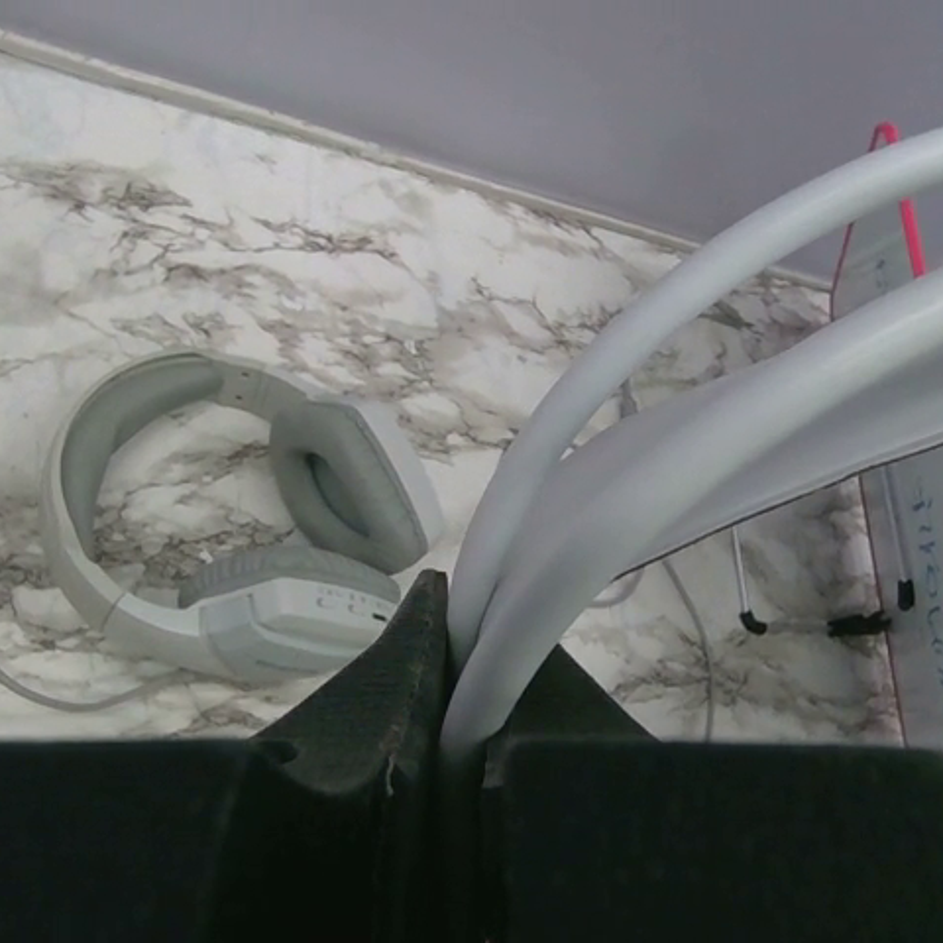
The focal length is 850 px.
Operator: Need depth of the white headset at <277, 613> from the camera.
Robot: approximately 0.417 metres
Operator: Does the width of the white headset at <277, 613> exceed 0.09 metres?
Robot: yep
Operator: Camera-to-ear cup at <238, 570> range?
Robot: approximately 0.425 metres
